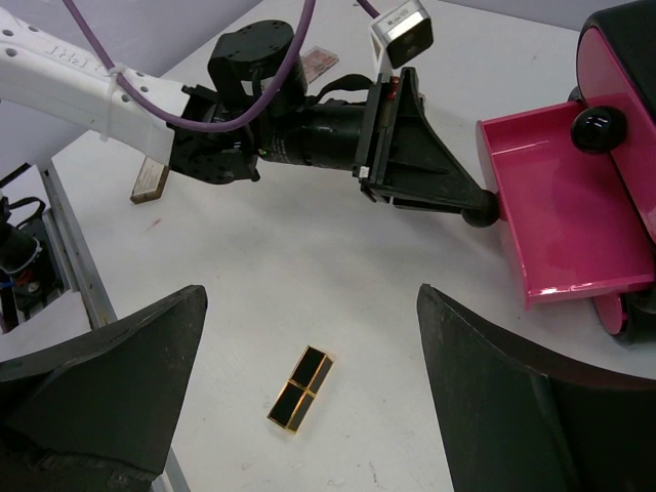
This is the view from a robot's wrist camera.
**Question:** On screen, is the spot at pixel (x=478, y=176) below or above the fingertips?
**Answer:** Above.

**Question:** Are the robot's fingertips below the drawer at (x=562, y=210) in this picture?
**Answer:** Yes.

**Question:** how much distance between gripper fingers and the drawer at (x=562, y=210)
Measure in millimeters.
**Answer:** About 260 mm.

